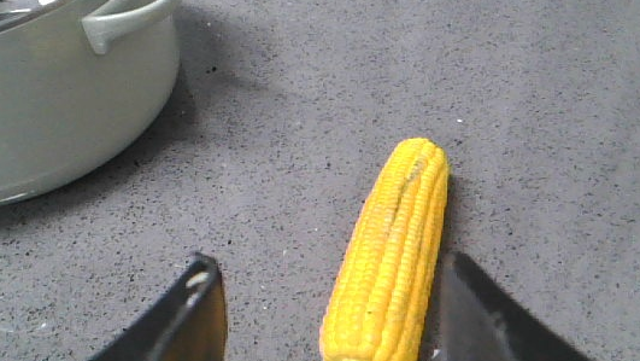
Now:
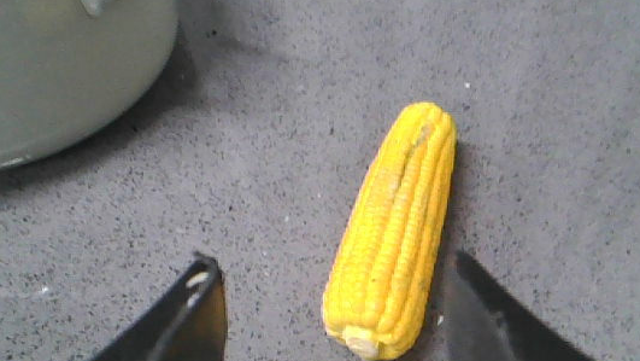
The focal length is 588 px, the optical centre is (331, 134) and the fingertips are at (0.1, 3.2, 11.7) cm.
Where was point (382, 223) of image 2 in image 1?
[377, 255]
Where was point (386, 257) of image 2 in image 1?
[381, 290]
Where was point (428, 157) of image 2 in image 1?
[422, 191]
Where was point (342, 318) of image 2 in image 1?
[339, 350]
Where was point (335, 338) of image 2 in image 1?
out of view
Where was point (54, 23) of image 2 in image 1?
[61, 61]
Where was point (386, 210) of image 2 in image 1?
[381, 243]
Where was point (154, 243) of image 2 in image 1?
[154, 277]
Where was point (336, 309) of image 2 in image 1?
[333, 342]
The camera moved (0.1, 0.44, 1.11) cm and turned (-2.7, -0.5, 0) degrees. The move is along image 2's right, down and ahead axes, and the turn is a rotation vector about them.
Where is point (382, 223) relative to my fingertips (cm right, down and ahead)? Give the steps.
Match in image 1: (377, 255)
Lens distortion: small
With the camera's turn undone = (377, 255) rotated by (2.7, 0.5, 0) degrees = (382, 226)
Shift in y = 226 − 223 = 3 px, too small to triangulate
Estimated depth ≈ 29.1 cm
Right of the camera = (x − centre x) × depth ÷ focal length = (382 − 331) × 29.1 ÷ 588 = 2.5 cm
Down from the camera = (y − centre y) × depth ÷ focal length = (223 − 134) × 29.1 ÷ 588 = 4.4 cm
From the fingertips = (right, down, depth) − fingertips = (2.5, 4.4, 29.1) − (0.1, 3.2, 11.7) = (2.4, 1.2, 17.4) cm
Between the fingers? no
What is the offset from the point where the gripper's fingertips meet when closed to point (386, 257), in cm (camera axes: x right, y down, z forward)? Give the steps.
Match in image 1: (381, 290)
Lens distortion: small
With the camera's turn undone = (381, 290) rotated by (2.7, 0.5, 0) degrees = (386, 261)
Shift in y = 261 − 257 = 4 px, too small to triangulate
Estimated depth ≈ 27.7 cm
Right of the camera = (x − centre x) × depth ÷ focal length = (386 − 331) × 27.7 ÷ 588 = 2.6 cm
Down from the camera = (y − centre y) × depth ÷ focal length = (257 − 134) × 27.7 ÷ 588 = 5.8 cm
From the fingertips = (right, down, depth) − fingertips = (2.6, 5.8, 27.7) − (0.1, 3.2, 11.7) = (2.5, 2.6, 16.0) cm
Between the fingers? no
